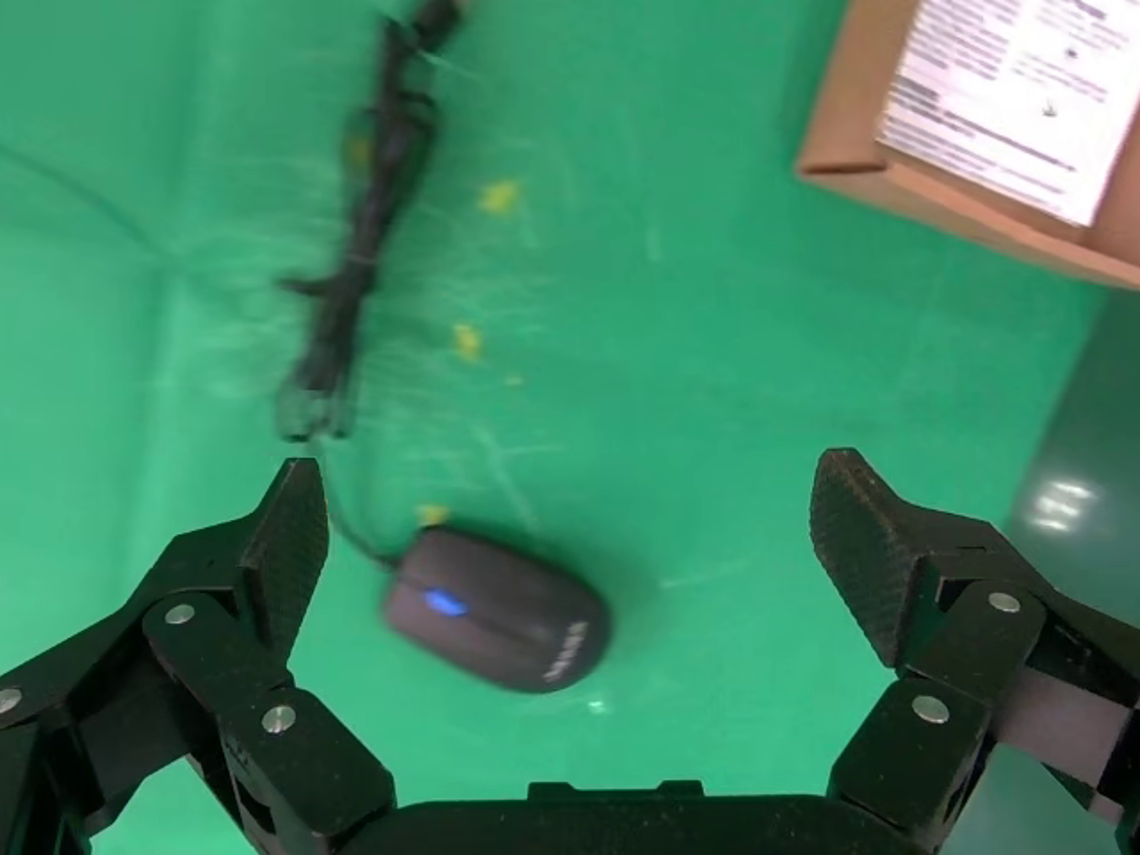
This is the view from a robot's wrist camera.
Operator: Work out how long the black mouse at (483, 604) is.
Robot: The length of the black mouse at (483, 604) is about 100 mm.
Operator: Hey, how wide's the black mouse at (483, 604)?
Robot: To fit around the black mouse at (483, 604), the fingers should spread 56 mm.
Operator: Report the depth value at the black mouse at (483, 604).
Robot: From where the picture was taken, the black mouse at (483, 604) is about 335 mm away.
